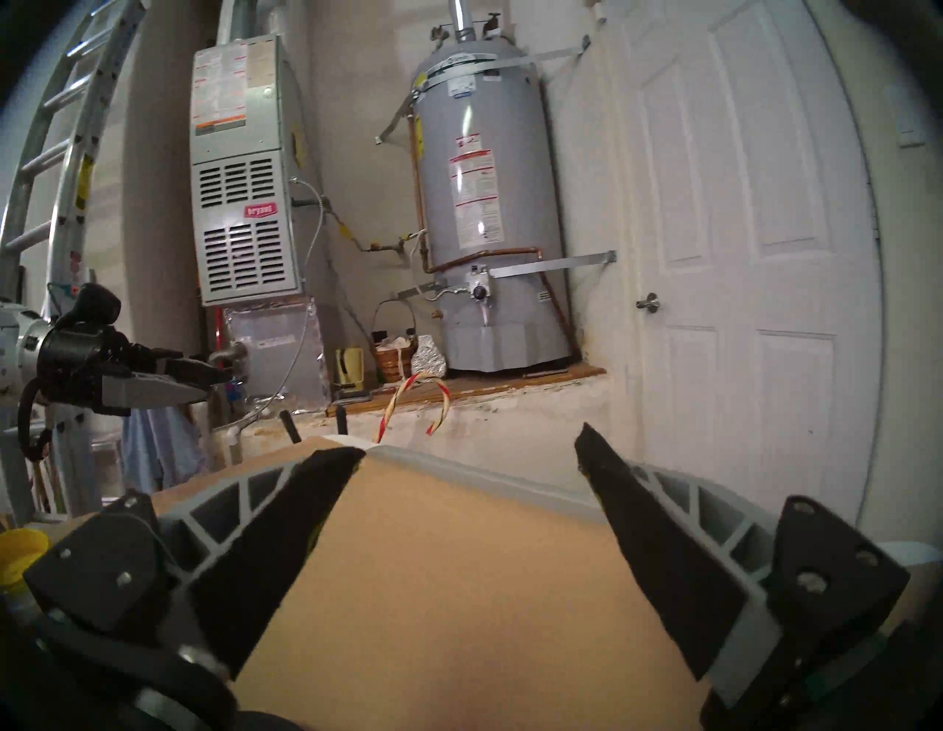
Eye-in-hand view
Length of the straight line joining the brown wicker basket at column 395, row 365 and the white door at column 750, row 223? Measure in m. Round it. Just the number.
1.35
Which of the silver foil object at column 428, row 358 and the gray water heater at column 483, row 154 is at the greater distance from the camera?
silver foil object
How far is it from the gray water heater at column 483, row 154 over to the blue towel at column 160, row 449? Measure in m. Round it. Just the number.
1.53
